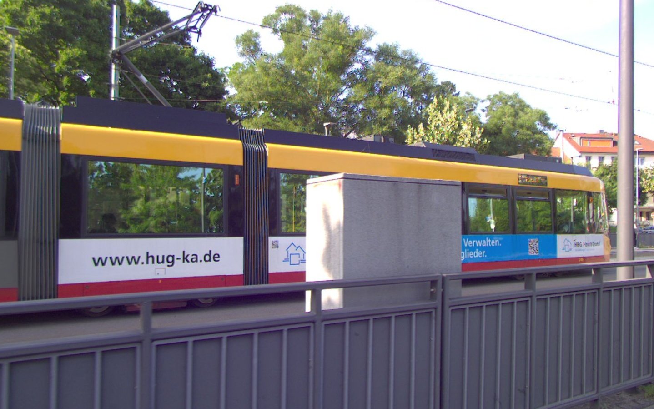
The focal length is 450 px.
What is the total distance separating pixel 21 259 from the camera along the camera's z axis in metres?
6.52

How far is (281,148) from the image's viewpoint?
869cm

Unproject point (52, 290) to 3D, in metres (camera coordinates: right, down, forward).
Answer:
(-4.05, 1.21, 6.53)

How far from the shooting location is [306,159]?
29.4 ft

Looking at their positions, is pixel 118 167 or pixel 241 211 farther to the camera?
pixel 118 167

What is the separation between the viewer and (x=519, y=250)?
12125mm

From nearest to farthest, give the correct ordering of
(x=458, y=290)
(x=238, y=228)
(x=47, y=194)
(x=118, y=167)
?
(x=47, y=194), (x=238, y=228), (x=118, y=167), (x=458, y=290)

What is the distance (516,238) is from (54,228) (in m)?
10.6

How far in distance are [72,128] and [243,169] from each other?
9.23ft

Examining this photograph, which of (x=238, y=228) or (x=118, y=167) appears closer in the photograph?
(x=238, y=228)

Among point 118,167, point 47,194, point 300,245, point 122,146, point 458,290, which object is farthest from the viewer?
point 458,290

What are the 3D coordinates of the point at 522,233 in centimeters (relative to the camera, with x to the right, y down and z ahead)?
(529, 77, 1221)

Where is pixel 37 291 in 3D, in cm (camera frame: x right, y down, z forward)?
(-433, 125, 662)

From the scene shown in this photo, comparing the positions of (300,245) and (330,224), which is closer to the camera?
(330,224)

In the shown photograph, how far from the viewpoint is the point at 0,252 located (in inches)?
249

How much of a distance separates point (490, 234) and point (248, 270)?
654cm

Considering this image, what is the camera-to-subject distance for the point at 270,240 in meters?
8.43

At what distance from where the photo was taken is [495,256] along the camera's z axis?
11623 millimetres

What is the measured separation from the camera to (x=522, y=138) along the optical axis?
31.3 meters

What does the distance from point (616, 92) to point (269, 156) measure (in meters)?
6.12

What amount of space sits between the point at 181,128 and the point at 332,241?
638 centimetres

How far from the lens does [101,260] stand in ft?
22.9

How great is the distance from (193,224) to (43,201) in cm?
231
